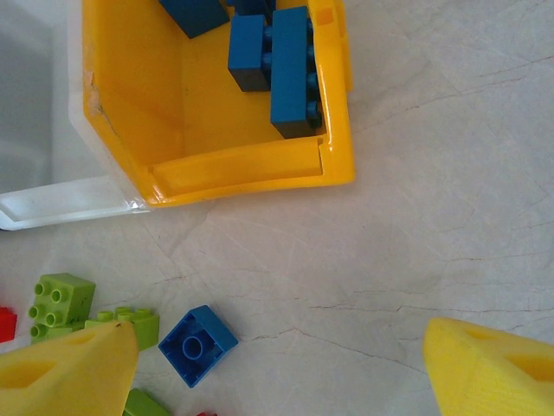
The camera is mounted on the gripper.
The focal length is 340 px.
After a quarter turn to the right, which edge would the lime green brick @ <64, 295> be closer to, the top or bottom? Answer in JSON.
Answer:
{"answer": "top"}
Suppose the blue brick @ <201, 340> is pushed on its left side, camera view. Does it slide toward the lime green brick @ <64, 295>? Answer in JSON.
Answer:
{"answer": "no"}
